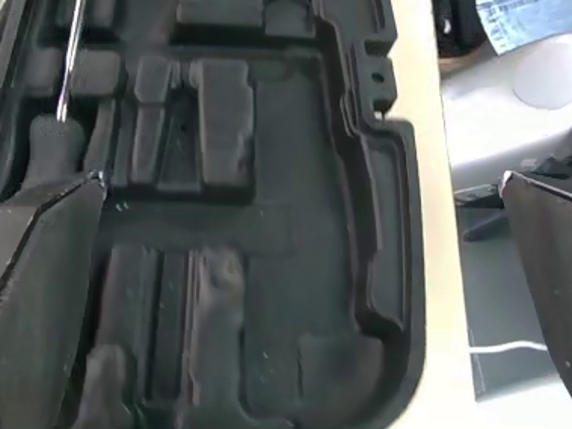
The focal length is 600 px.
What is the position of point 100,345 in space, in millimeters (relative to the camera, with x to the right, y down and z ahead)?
(-51, 36, 166)

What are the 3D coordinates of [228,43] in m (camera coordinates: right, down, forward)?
(-0.023, -0.068, 0.232)

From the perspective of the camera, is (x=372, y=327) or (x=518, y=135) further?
(x=518, y=135)

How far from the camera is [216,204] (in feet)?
0.66

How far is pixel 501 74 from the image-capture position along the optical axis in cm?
45.4

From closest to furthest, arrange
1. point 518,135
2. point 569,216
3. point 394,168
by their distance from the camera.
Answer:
point 569,216
point 394,168
point 518,135

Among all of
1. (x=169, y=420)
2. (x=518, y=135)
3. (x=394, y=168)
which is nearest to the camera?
(x=169, y=420)

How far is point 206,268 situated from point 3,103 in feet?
0.29

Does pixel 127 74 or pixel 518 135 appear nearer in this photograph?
pixel 127 74

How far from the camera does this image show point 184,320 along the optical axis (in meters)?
0.17

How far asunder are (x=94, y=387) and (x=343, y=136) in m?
0.11

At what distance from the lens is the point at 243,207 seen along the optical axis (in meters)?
0.20

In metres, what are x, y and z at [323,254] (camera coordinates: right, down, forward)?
(0.012, 0.013, 0.201)

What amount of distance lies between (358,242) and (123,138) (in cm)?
8.6

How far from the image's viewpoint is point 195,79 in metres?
0.21

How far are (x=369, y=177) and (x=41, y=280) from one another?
0.450 feet

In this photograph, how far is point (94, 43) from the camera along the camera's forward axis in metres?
0.23

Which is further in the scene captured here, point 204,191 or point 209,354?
point 204,191

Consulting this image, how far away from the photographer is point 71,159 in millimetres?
189

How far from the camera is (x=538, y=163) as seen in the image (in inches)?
17.66

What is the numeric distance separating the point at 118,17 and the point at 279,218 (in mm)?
105

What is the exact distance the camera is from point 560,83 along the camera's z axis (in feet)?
1.37
